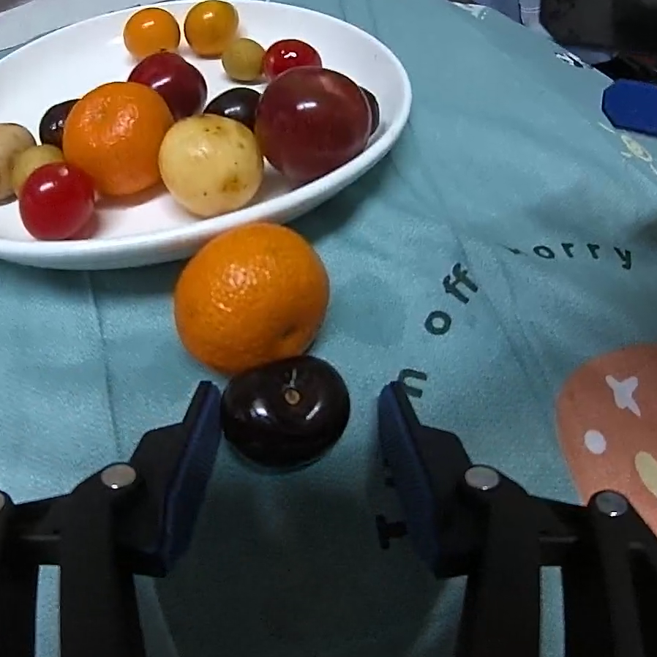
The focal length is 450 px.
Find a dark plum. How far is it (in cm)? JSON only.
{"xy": [284, 420], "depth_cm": 10.1}
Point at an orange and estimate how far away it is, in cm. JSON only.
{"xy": [251, 295], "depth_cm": 10.9}
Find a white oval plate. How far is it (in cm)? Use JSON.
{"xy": [167, 244], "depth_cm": 12.2}
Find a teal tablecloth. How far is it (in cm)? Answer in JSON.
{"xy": [518, 222], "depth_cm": 17.7}
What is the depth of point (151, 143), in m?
0.156
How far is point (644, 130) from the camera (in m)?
0.112
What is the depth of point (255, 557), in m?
0.097
